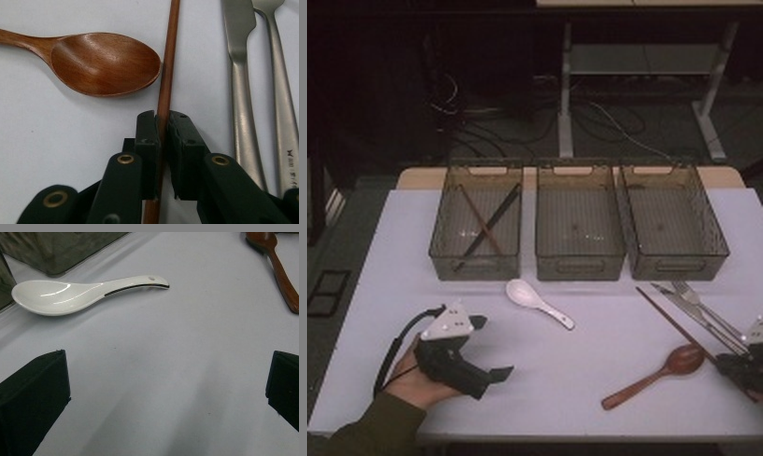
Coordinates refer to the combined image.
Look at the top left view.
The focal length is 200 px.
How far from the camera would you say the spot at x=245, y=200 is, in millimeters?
The depth is 51 millimeters.
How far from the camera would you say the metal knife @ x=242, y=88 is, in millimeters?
The depth is 120 millimeters.
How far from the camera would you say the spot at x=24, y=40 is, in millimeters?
The depth is 117 millimeters.
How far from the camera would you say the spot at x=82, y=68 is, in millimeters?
The depth is 111 millimeters.
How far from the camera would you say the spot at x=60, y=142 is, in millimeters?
The depth is 109 millimeters.
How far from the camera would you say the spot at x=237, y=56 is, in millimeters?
The depth is 127 millimeters.
